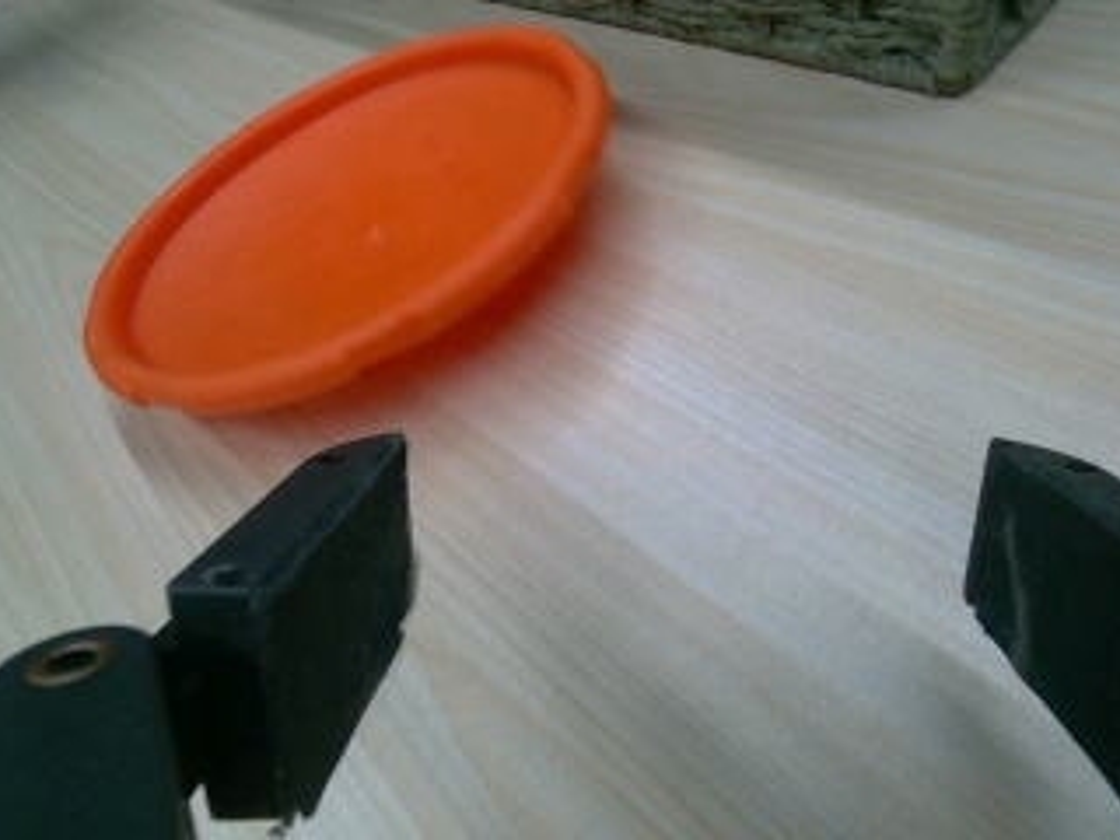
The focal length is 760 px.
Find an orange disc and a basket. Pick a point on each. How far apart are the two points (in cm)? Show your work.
Orange disc: at (383, 201), depth ≈ 22.3 cm
Basket: at (922, 43), depth ≈ 18.7 cm
Offset in the image plane ≈ 14.7 cm
Depth offset = 22.3 − 18.7 = 3.6 cm
Straight-line distance = √(offset in the image plane² + depth offset²) = √(14.7² + 3.6²) = 15.1 cm
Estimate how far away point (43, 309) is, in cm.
24.8
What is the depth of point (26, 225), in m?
0.288
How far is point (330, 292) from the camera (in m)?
0.203
